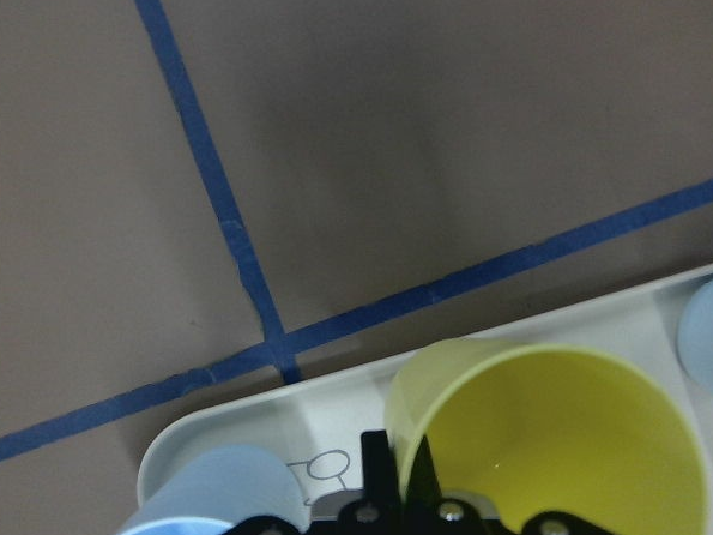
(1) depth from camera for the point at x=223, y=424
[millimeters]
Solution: 238 mm.
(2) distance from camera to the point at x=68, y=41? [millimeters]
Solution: 226 mm.
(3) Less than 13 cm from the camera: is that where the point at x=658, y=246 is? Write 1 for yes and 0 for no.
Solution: 0
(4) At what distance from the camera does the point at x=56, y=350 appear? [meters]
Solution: 0.236 m.
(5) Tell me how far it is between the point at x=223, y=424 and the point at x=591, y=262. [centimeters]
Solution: 17.5 cm.
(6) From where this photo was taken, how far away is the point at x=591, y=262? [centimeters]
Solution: 24.5 cm.
